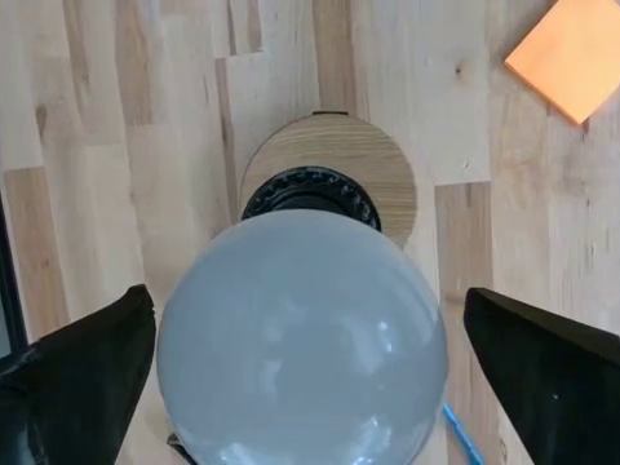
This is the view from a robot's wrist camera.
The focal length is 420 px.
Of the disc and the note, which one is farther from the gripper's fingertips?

the note

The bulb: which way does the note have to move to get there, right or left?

left

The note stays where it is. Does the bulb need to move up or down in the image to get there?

up

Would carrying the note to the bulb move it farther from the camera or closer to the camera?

closer

